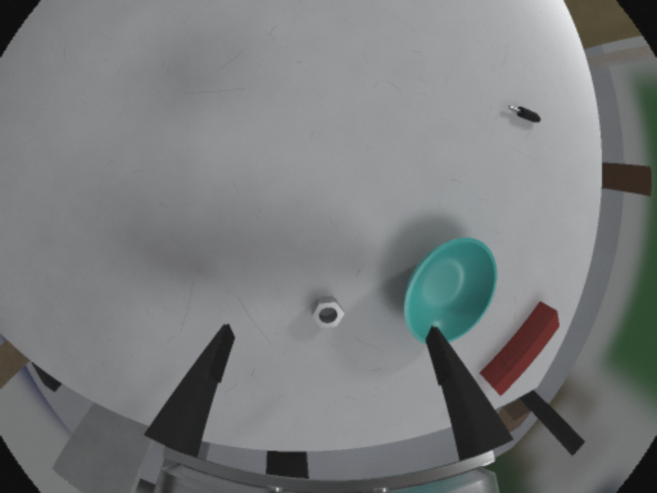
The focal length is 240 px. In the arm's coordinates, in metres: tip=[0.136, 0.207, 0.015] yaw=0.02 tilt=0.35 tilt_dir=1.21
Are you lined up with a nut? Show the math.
Nut: pixel (327, 319)
Where the gripper would land: (323, 305)
Gap right in the picture: about 0.004 m
Gap up in the picture: about -0.014 m
Picture right, in the arm's axes = (cos(yaw), sin(yaw)) = (cos(0.02), sin(0.02)) = (1.000, 0.020)
Picture up, in the arm's axes = (-sin(yaw), cos(yaw)) = (-0.020, 1.000)
Move = gap right * picture right + gap up * picture up = 0.004 * (1.000, 0.020) + (-0.014) * (-0.020, 1.000) = (0.004, -0.014) m
New position = tip + move = (0.136, 0.207) + (0.004, -0.014) = (0.140, 0.193) m
Distance to move = sqrt(0.004^2 + (-0.014)^2) = 0.015 m
Lined up (within 0.02 m)? 0.015 < 0.02, so yes
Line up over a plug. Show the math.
Plug: pixel (525, 113)
Where the gripper would land: (323, 305)
Gap right in the picture: about 0.182 m
Gap up in the picture: about 0.161 m
Picture right, in the arm's axes = (cos(yaw), sin(yaw)) = (cos(0.02), sin(0.02)) = (1.000, 0.020)
Picture up, in the arm's axes = (-sin(yaw), cos(yaw)) = (-0.020, 1.000)
Move = gap right * picture right + gap up * picture up = 0.182 * (1.000, 0.020) + 0.161 * (-0.020, 1.000) = (0.179, 0.165) m
New position = tip + move = (0.136, 0.207) + (0.179, 0.165) = (0.315, 0.372) m
Distance to move = sqrt(0.179^2 + 0.165^2) = 0.243 m
Lined up to begin with (within 0.02 m)? 0.243 >= 0.02, so no
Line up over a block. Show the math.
Block: pixel (521, 348)
Where the gripper would land: (323, 305)
Gap right in the picture: about 0.226 m
Gap up in the picture: about -0.083 m
Picture right, in the arm's axes = (cos(yaw), sin(yaw)) = (cos(0.02), sin(0.02)) = (1.000, 0.020)
Picture up, in the arm's axes = (-sin(yaw), cos(yaw)) = (-0.020, 1.000)
Move = gap right * picture right + gap up * picture up = 0.226 * (1.000, 0.020) + (-0.083) * (-0.020, 1.000) = (0.228, -0.078) m
New position = tip + move = (0.136, 0.207) + (0.228, -0.078) = (0.364, 0.129) m
Distance to move = sqrt(0.228^2 + (-0.078)^2) = 0.241 m
Lined up to begin with (within 0.02 m)? 0.241 >= 0.02, so no
